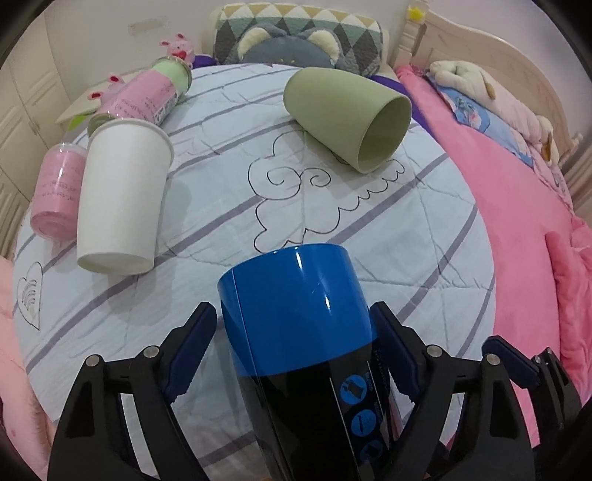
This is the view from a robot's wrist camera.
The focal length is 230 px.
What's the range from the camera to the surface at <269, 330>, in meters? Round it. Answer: About 0.08 meters.
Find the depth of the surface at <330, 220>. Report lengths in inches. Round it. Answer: About 6 inches.
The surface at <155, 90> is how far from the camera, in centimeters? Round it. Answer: About 16 centimeters.
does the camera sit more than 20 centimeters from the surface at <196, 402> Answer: No.
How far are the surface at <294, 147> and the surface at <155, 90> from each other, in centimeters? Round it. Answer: About 16 centimeters.
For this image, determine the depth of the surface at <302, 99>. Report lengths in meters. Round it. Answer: About 0.17 meters.
